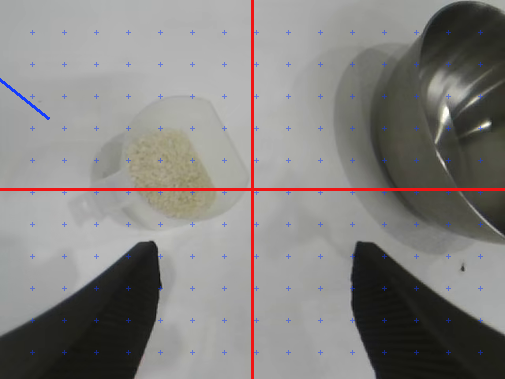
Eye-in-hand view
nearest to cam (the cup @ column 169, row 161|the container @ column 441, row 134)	cup
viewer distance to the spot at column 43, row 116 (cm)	26.6
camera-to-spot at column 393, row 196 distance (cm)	38.0
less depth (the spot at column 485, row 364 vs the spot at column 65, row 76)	spot at column 485, row 364
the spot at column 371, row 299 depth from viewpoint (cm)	10.8
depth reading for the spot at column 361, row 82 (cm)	40.1
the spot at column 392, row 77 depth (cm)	34.4
